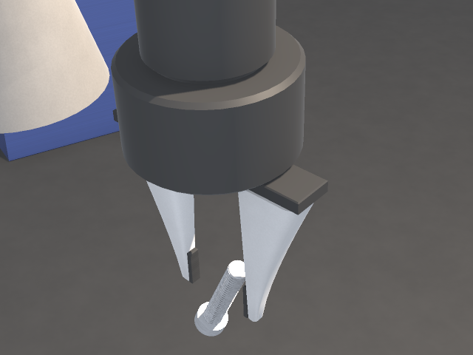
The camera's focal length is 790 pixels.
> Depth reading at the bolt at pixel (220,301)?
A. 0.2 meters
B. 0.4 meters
B.
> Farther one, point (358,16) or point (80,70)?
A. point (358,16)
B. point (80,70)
A.
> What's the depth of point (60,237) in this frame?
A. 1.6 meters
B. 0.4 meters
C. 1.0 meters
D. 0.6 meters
A.
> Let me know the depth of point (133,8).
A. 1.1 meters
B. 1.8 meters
B.
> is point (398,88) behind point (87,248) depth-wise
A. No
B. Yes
B.
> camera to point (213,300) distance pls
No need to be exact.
0.4 meters
